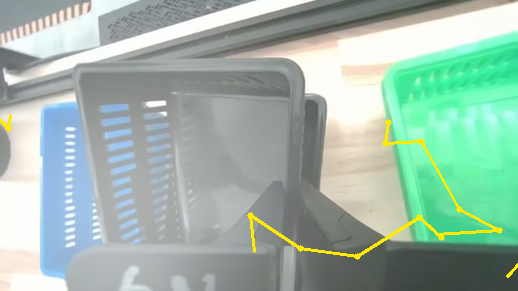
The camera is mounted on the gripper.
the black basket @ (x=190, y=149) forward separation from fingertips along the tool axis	0.059m.
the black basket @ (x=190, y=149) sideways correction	0.055m to the left.
